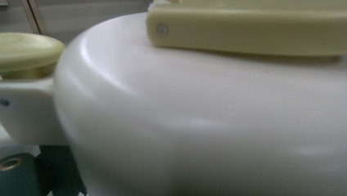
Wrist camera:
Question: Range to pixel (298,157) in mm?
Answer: About 36 millimeters.

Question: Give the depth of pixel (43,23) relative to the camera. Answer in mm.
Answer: About 1071 millimeters.

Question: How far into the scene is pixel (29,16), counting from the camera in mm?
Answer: About 1015 millimeters.

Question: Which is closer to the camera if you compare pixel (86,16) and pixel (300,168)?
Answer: Pixel (300,168).

